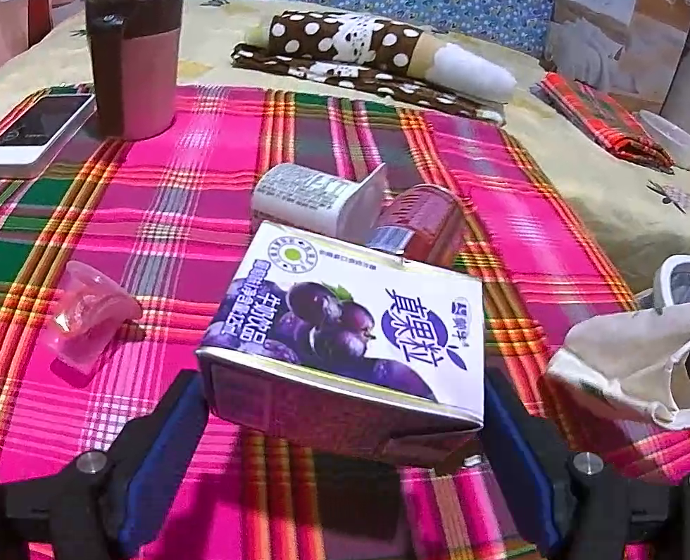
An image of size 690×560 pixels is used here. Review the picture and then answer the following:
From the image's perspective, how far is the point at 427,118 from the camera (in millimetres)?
436

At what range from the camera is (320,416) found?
0.103 meters

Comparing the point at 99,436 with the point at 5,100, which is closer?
the point at 99,436

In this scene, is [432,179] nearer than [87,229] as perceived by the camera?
No

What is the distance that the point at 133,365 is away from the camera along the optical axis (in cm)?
18.3

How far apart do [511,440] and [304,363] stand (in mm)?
49

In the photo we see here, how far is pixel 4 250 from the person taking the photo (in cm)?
20.9

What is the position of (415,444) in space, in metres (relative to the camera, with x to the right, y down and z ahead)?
(0.019, 0.044, 0.108)

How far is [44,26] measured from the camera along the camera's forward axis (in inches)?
35.30

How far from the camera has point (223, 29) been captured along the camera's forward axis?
0.841m

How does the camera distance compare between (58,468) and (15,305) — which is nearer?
(58,468)

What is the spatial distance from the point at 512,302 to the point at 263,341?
205 millimetres

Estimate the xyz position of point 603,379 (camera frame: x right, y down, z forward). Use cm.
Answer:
(12.1, 4.8, 17.5)

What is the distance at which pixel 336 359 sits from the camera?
3.92 inches

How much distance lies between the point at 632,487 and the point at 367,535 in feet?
0.366

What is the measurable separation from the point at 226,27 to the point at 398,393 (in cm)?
100.9

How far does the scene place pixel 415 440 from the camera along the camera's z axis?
10.6 centimetres

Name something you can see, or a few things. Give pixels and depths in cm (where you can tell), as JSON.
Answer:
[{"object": "purple grape milk carton", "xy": [343, 338], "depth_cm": 10.4}, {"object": "white phone", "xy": [38, 134], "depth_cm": 28.4}, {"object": "box", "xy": [617, 29], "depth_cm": 89.5}, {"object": "clear white container", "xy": [315, 193]}, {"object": "pink plastic cup", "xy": [89, 314], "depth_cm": 16.7}]
